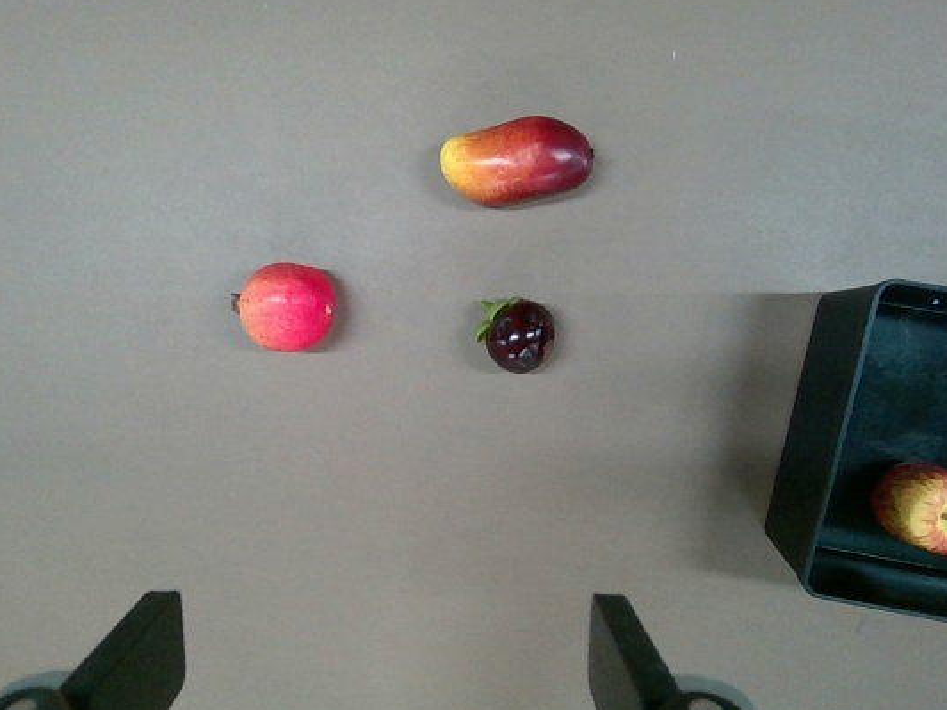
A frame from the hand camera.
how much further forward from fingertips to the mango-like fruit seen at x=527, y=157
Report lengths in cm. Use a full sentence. Along the tool axis, the mango-like fruit seen at x=527, y=157 sits beyond the tool tip by 39.5 cm.
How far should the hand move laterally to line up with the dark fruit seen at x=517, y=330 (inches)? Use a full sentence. With respect to the gripper tips, the lateral displacement of the dark fruit seen at x=517, y=330 is 3.2 in right.
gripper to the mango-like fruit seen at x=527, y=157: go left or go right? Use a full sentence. To bring the tool in line with the mango-like fruit seen at x=527, y=157, nudge it right.
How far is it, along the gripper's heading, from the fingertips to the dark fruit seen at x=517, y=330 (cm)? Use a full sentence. The gripper's remaining advance to be level with the dark fruit seen at x=517, y=330 is 40.5 cm.
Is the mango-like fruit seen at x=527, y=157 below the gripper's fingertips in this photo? No.
